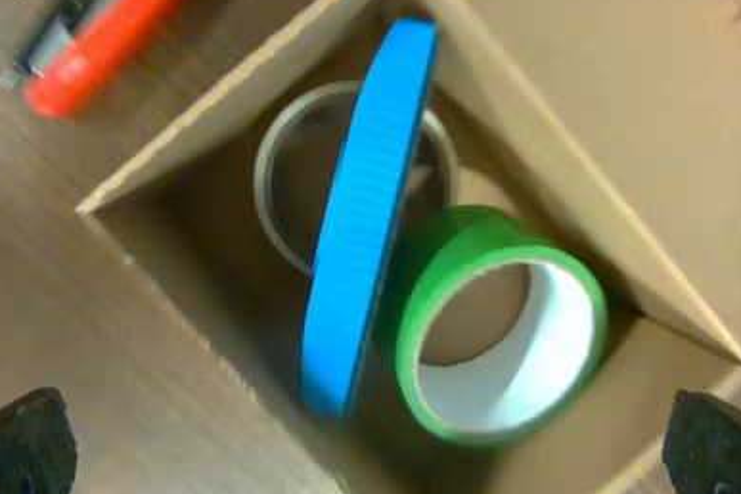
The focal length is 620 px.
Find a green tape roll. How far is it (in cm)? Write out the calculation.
Pixel: (481, 399)
Edges: (434, 218), (544, 420)
Size in the image = sqrt((544 - 434)^2 + (420 - 218)^2) = 230 px
Real size: about 9.8 cm
Depth = focal length * real size / size in the image = 620 * 9.8 / 230 = 26.4 cm
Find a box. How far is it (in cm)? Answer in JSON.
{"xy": [697, 98], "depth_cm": 23.6}
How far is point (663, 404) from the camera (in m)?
0.23
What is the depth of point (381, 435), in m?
0.31
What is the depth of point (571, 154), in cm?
21.2
